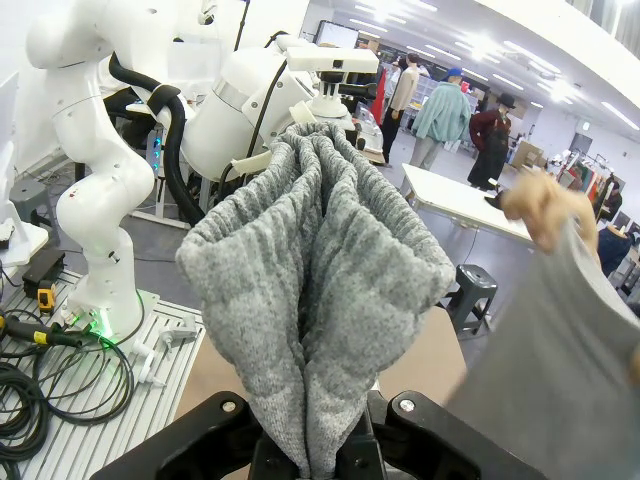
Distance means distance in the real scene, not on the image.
The spot at (523, 140) and the spot at (456, 198): distance? Round it. That's roughly 5.0 m.
How far into the scene is the spot at (486, 305), counting from the camera? Round it. Approximately 2.3 m.
depth of the spot at (159, 371)
Round it. Maybe 0.7 m.
Camera-wise, the spot at (456, 198) or the spot at (523, 140), which is closer? The spot at (456, 198) is the nearer one.
